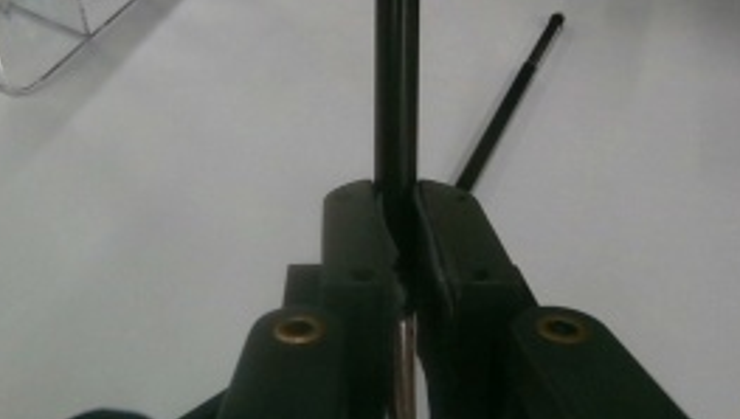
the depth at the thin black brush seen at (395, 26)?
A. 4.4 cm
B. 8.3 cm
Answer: B
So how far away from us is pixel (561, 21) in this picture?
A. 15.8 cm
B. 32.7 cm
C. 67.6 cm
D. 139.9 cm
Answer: B
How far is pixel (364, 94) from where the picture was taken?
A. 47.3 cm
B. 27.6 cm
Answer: B
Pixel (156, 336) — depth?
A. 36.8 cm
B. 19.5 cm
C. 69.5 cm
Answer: B
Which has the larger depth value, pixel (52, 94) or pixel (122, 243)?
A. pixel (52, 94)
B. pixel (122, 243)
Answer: A
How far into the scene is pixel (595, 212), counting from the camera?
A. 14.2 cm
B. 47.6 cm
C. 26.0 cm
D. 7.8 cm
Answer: C
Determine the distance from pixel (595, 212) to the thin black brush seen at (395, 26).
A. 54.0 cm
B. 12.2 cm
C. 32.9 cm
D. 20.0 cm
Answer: D
